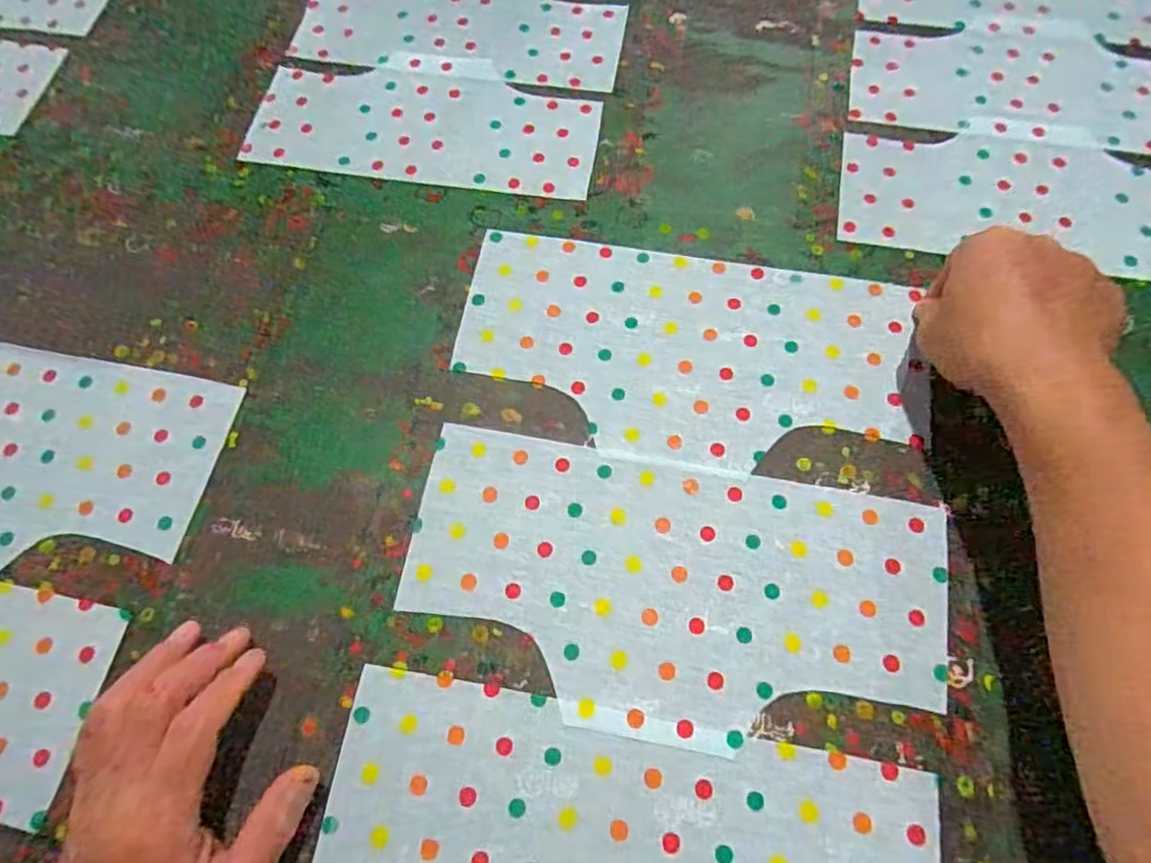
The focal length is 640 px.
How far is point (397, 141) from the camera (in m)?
0.532
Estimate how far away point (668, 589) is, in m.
0.384
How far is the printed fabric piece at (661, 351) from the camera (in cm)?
45.1
